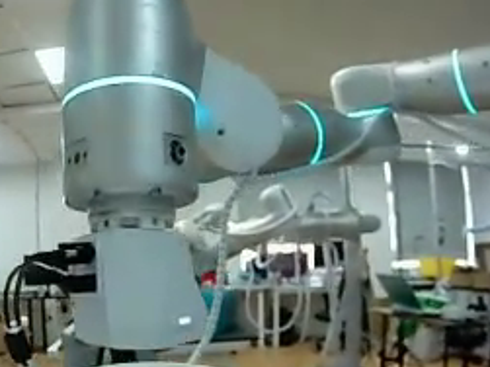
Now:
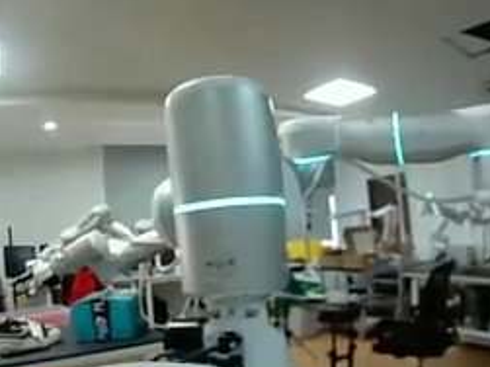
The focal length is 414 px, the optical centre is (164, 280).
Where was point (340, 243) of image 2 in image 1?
[473, 261]
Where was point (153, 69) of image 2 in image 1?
[274, 69]
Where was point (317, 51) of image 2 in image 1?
[437, 47]
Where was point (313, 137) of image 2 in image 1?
[364, 86]
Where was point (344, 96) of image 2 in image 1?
hidden
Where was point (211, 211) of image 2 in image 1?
[70, 102]
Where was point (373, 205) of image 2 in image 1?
out of view
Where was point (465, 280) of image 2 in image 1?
out of view
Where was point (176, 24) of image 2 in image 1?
[288, 20]
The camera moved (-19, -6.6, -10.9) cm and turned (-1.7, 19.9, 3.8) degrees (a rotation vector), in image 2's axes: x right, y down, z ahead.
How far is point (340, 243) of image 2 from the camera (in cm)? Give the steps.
Match in image 1: (473, 261)
Lens distortion: too large to triangulate
Depth: about 450.8 cm
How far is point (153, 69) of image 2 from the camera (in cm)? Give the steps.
Match in image 1: (274, 69)
Lens distortion: too large to triangulate
Depth: about 325.2 cm
